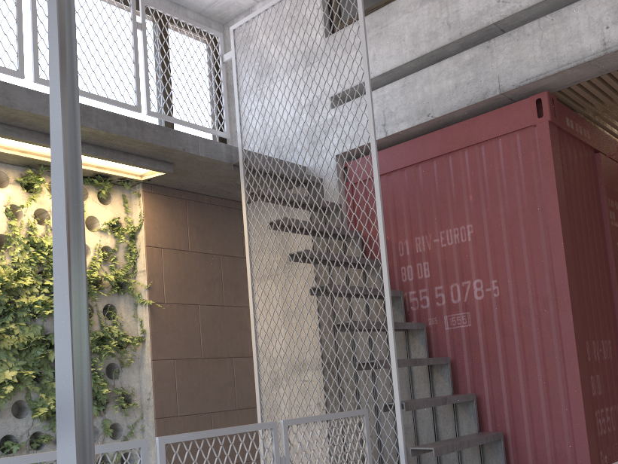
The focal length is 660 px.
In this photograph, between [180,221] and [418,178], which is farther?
[180,221]

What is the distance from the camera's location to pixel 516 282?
16.5 feet

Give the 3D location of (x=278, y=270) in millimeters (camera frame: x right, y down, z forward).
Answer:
(-297, 385, 6502)

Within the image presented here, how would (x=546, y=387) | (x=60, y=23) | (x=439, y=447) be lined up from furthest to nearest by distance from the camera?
(x=546, y=387), (x=439, y=447), (x=60, y=23)

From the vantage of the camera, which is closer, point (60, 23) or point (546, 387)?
point (60, 23)

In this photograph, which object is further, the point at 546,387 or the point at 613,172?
the point at 613,172

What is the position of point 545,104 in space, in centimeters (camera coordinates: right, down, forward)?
(172, -92, 504)

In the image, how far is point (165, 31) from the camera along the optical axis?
6.78 metres

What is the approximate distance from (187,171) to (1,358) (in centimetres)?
215

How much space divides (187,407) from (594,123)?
4.41 meters

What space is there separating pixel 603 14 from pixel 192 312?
3.97m

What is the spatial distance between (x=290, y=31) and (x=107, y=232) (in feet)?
8.89

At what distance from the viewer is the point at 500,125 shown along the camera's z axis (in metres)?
5.26

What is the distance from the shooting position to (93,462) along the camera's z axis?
1635mm

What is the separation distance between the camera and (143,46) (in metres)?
5.20

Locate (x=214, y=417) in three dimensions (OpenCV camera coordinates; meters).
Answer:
(-0.87, 1.71, 5.94)

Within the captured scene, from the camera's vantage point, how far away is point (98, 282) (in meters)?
5.64

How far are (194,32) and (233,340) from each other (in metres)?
3.22

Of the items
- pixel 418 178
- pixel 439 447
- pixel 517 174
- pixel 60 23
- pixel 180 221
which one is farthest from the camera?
pixel 180 221

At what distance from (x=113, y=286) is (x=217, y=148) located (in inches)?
58.9

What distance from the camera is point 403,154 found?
5.82 metres

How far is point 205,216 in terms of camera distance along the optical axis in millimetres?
6401

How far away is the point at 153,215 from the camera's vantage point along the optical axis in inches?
234
